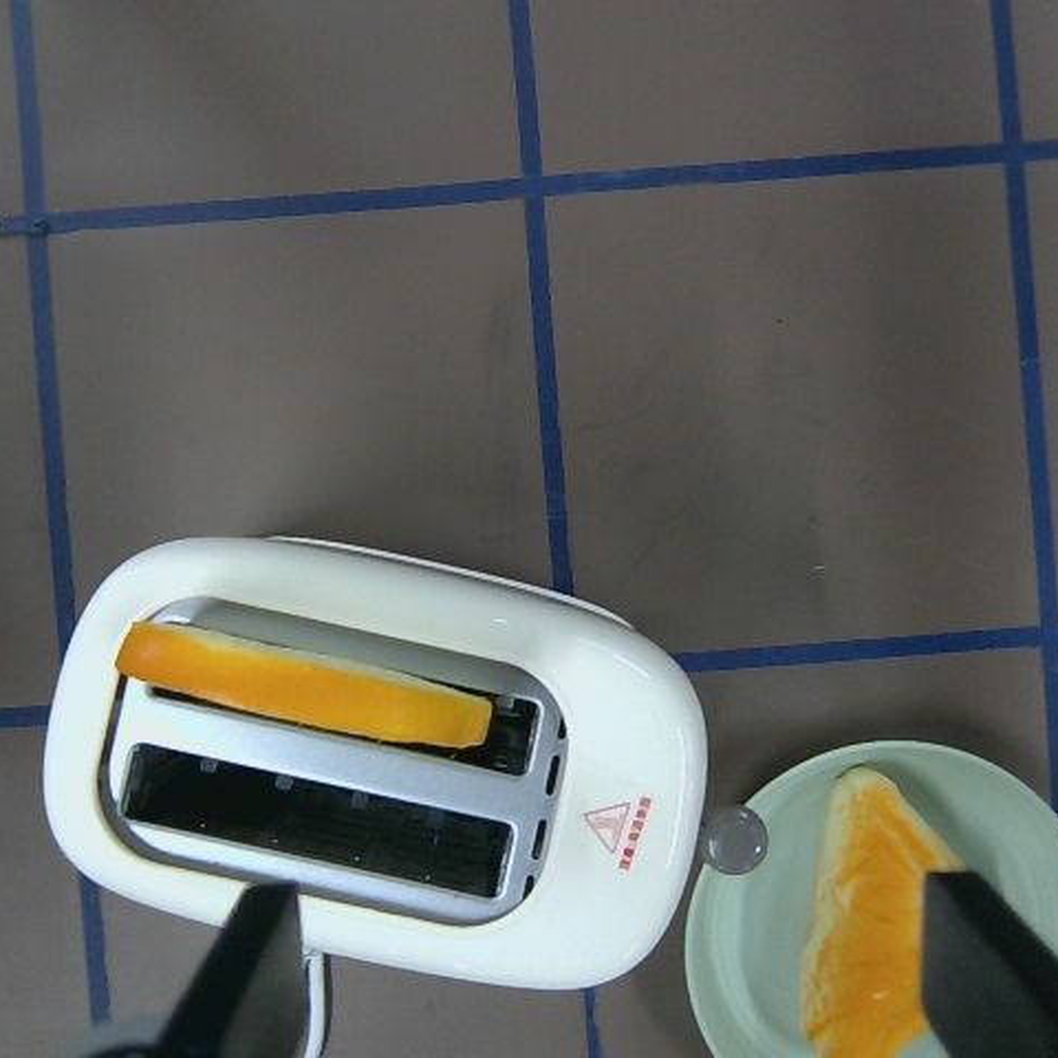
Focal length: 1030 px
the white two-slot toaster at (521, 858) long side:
21.9 cm.
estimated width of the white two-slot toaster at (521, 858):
13.3 cm.
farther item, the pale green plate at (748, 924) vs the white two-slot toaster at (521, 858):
The pale green plate.
